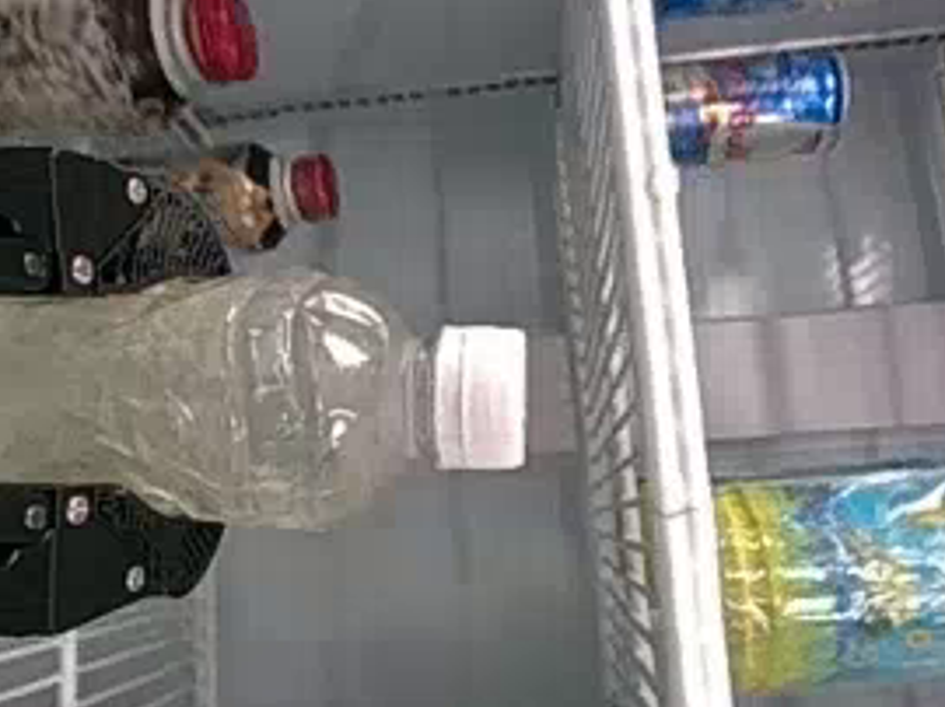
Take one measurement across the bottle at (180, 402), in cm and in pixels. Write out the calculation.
Real size ≈ 4.6 cm
Edge pixels: (180, 281), (180, 512)
Size in the image = 512 − 281 = 231 px
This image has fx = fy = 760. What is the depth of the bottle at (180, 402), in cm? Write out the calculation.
Distance = focal length × real size ÷ size in the image = 760 × 4.6 ÷ 231 = 15.1 cm
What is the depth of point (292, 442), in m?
0.144
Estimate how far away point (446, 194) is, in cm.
59.8
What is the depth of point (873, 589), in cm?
21.9
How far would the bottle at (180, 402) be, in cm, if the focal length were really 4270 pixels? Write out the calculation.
Distance = focal length × real size ÷ size in the image = 4270 × 4.6 ÷ 231 = 85.0 cm
